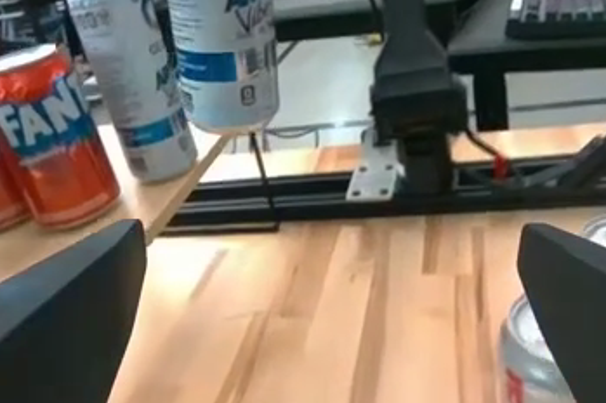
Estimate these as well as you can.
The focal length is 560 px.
<question>sideways move needed to align with the red can located at <28, 91> in millimetres? Answer in a sentence.</question>
<answer>That's 175 mm to the left.</answer>
<question>Given the gripper's current pointing direction, how far ahead of the fingertips is the red can located at <28, 91> in millimetres? Answer in a sentence.</question>
<answer>The red can located at <28, 91> is 254 mm ahead.</answer>
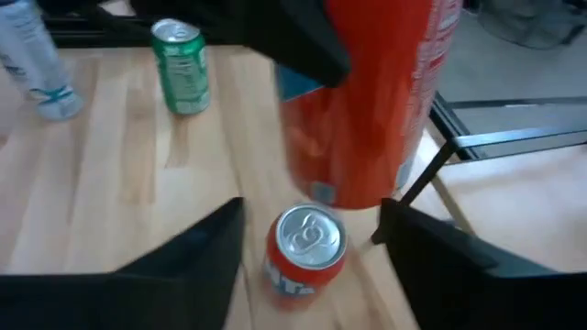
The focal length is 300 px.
<question>sideways move needed to align with the green can located at <178, 39> in millimetres? Answer in a sentence.</question>
<answer>That's 149 mm to the left.</answer>
<question>Given the gripper's current pointing direction, how far ahead of the fingertips is the green can located at <178, 39> in millimetres? Answer in a sentence.</question>
<answer>The green can located at <178, 39> is 296 mm ahead.</answer>
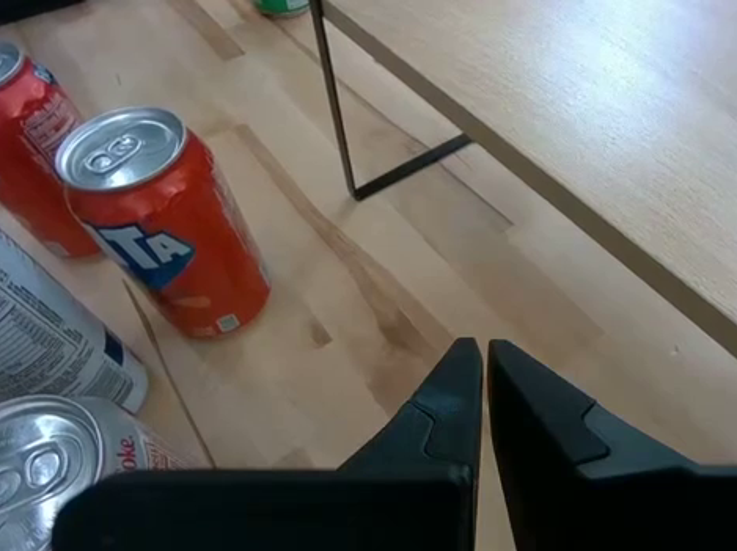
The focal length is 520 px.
<question>sideways move needed to align with the silver can located at <30, 452> in millimetres? Answer in a sentence.</question>
<answer>That's 130 mm to the left.</answer>
<question>Given the gripper's current pointing direction, how far ahead of the fingertips is the silver can located at <30, 452> in millimetres? Answer in a sentence.</question>
<answer>The silver can located at <30, 452> is 23 mm ahead.</answer>
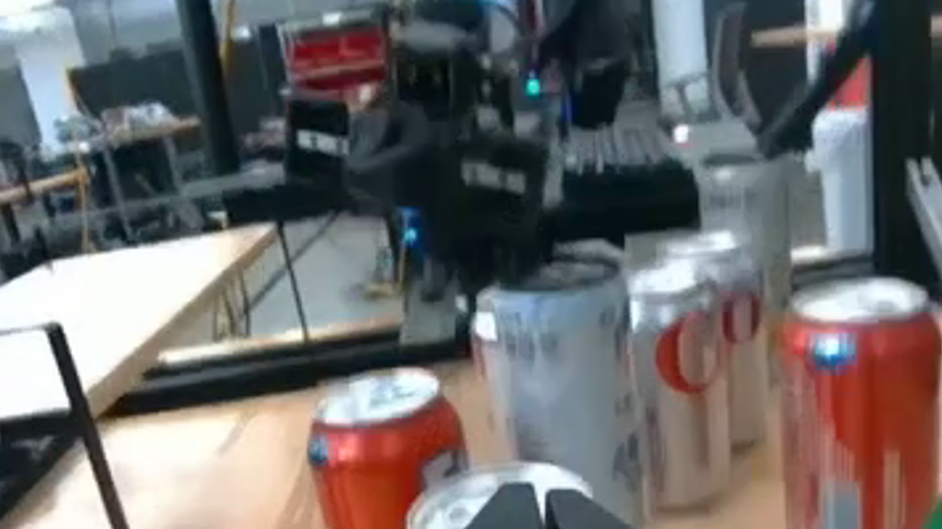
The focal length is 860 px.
<question>sideways move needed to align with the red can located at <863, 339> in millimetres? Answer in a sentence.</question>
<answer>That's 151 mm to the right.</answer>
<question>Given the gripper's current pointing direction, how far ahead of the fingertips is the red can located at <863, 339> in millimetres? Answer in a sentence.</question>
<answer>The red can located at <863, 339> is 234 mm ahead.</answer>
